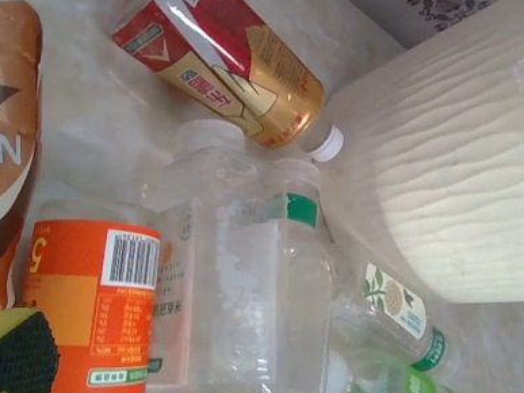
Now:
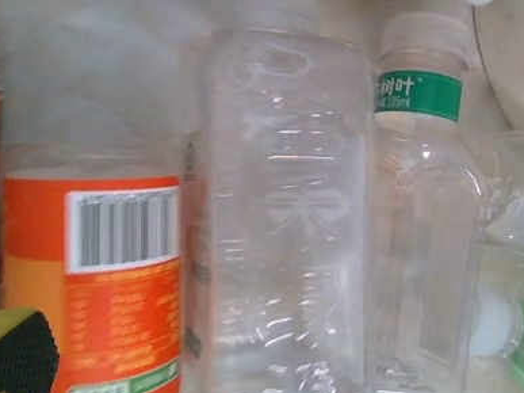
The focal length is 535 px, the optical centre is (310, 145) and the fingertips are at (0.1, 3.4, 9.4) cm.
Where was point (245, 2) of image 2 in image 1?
[206, 132]
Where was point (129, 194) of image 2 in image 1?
[142, 237]
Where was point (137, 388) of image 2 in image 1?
[130, 377]
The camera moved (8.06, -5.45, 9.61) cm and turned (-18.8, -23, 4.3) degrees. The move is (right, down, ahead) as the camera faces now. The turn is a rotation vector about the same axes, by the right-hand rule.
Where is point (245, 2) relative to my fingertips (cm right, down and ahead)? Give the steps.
Match in image 1: (206, 132)
Lens distortion: small
Without the rotation = (206, 132) rotated by (18.8, 23, -4.3) degrees = (418, -54)
Parallax in x = 418 − 245 = 173 px
Pixels from centre = 418 − 310 = 108 px
Depth = (focal length × move right − pixels from centre × move ahead) / parallax = (535 × 8.06 − 108 × 9.61) / 173 = (4312.1 − 1037.88) / 173 = 3274.22 / 173 = 18.9 cm
Right of the camera = (x − centre x) × depth / focal length = (245 − 310) × 18.9 / 535 = -2.3 cm
Down from the camera = (y − centre y) × depth / focal length = (2 − 145) × 18.9 / 535 = -5.1 cm
Offset = (right, down, depth) − fingertips = (-2.3, -5.1, 18.9) − (0.1, 3.4, 9.4) = (-2.4, -8.5, 9.5) cm
Would the fingertips close on that exact spot? no
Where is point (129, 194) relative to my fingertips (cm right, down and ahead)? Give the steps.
Match in image 1: (142, 237)
Lens distortion: small
Without the rotation = (142, 237) rotated by (18.8, 23, -4.3) degrees = (364, 61)
Parallax in x = 364 − 129 = 235 px
Pixels from centre = 364 − 310 = 54 px
Depth = (focal length × move right − pixels from centre × move ahead) / parallax = (535 × 8.06 − 54 × 9.61) / 235 = (4312.1 − 518.94) / 235 = 3793.16 / 235 = 16.1 cm
Right of the camera = (x − centre x) × depth / focal length = (129 − 310) × 16.1 / 535 = -5.4 cm
Down from the camera = (y − centre y) × depth / focal length = (194 − 145) × 16.1 / 535 = 1.5 cm
Offset = (right, down, depth) − fingertips = (-5.4, 1.5, 16.1) − (0.1, 3.4, 9.4) = (-5.5, -1.9, 6.7) cm
Would the fingertips close on that exact spot? no
